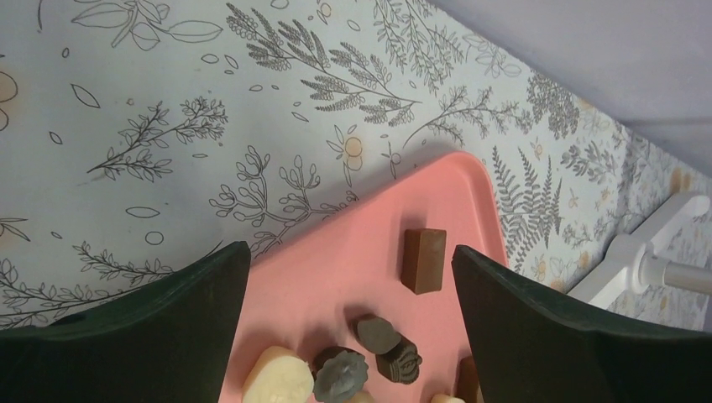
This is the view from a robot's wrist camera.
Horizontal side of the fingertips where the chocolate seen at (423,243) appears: right
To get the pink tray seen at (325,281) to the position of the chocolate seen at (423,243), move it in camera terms 55 mm to the right, 18 mm up and 21 mm forward.
